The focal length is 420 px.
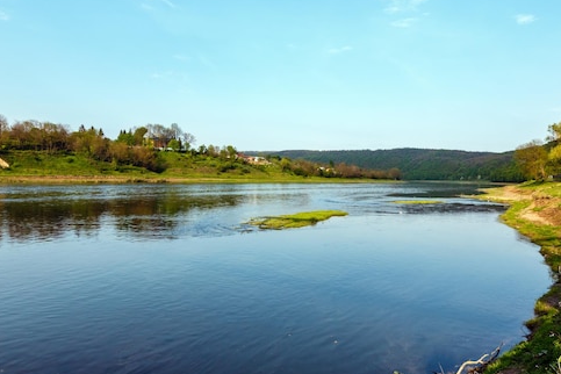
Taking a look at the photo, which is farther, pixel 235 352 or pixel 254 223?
pixel 254 223

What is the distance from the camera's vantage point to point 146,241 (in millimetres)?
43705

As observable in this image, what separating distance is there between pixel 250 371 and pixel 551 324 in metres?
12.2

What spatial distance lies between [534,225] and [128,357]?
51951mm

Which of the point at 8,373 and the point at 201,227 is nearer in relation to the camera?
the point at 8,373

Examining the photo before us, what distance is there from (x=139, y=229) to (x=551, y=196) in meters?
66.8

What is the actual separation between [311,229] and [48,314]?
3582 cm

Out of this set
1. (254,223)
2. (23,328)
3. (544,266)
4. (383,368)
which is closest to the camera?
(383,368)

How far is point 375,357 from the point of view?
1640cm

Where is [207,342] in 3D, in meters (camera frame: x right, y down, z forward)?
(-3.05, 6.52, 18.00)

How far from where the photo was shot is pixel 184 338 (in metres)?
18.4

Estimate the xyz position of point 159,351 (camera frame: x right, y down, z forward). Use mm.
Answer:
(-4756, 6501, 17062)

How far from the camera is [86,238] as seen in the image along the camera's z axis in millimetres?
44266

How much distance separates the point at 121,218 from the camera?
60829 mm

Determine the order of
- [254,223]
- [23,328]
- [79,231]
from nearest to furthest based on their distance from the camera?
[23,328]
[79,231]
[254,223]

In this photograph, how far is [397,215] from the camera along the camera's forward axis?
7163 centimetres

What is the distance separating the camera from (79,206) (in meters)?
76.5

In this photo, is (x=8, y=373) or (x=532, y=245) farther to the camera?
(x=532, y=245)

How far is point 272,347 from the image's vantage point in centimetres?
1735

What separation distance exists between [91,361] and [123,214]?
176 feet

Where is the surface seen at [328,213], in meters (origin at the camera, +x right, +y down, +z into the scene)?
(8.23, 4.43, 70.85)

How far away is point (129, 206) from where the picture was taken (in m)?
80.4

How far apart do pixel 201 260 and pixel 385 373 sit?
71.9 ft
